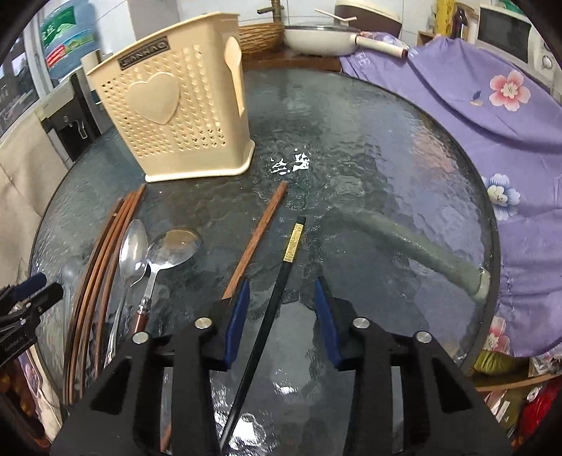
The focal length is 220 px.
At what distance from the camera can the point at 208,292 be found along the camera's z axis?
5.63 inches

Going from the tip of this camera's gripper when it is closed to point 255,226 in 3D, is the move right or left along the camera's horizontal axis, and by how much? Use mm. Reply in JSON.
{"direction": "left", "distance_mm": 22}

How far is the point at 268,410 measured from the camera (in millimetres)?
93

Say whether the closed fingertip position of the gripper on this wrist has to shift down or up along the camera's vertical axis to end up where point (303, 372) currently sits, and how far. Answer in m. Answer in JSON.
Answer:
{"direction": "down", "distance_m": 0.051}

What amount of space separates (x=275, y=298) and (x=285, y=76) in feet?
1.635

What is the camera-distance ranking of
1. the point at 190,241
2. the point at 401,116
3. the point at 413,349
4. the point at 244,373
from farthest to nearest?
1. the point at 401,116
2. the point at 190,241
3. the point at 244,373
4. the point at 413,349

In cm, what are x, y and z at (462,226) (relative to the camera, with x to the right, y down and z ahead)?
(18.1, 0.0, 15.9)

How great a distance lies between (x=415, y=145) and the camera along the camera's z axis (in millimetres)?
237

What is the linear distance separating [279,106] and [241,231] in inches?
9.61

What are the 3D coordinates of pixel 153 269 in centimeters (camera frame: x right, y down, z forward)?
(-10.4, 3.5, 15.2)

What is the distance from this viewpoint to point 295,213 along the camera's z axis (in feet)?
0.588

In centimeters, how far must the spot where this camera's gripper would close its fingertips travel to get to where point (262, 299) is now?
1.9

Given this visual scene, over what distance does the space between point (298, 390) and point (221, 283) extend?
0.293 ft

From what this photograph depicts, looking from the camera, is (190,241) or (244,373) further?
(190,241)

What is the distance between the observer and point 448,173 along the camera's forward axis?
0.670 feet

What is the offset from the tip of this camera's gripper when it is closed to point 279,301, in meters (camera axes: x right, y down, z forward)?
(-0.002, 0.012, 0.007)

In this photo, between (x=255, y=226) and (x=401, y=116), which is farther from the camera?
(x=401, y=116)

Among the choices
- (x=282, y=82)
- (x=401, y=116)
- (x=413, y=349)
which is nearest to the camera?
(x=413, y=349)

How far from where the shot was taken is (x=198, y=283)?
147mm

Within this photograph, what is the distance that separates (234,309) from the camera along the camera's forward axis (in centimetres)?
9.0

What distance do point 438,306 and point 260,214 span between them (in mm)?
163

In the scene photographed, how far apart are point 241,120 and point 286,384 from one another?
220 millimetres

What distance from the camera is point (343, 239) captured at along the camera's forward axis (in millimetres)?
161

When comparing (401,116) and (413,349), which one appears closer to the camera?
(413,349)

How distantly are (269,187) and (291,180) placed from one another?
0.074 ft

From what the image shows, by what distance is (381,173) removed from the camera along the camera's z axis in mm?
204

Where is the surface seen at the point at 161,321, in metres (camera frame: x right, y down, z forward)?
(-0.088, 0.069, 0.130)
